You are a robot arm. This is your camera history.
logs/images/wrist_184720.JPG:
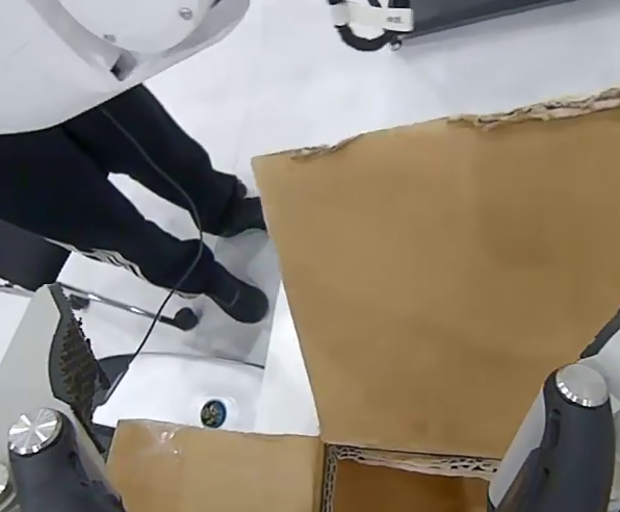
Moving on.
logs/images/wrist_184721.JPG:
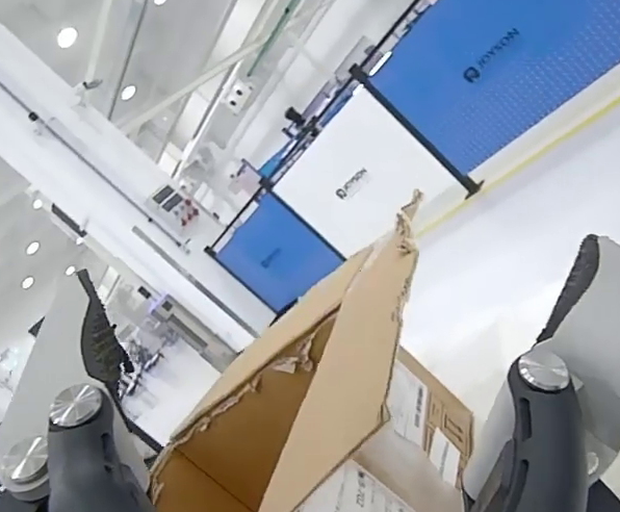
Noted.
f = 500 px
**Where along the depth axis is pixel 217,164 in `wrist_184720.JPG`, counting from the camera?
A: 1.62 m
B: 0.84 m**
A: 1.62 m

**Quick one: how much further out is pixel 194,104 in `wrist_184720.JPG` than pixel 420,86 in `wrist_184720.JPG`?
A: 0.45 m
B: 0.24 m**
A: 0.45 m

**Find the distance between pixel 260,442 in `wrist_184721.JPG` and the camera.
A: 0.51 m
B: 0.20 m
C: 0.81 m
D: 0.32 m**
A: 0.51 m

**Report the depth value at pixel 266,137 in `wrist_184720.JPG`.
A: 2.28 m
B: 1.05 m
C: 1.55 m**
C: 1.55 m

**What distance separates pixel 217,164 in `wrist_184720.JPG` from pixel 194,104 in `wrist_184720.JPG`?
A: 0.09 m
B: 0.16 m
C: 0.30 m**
C: 0.30 m

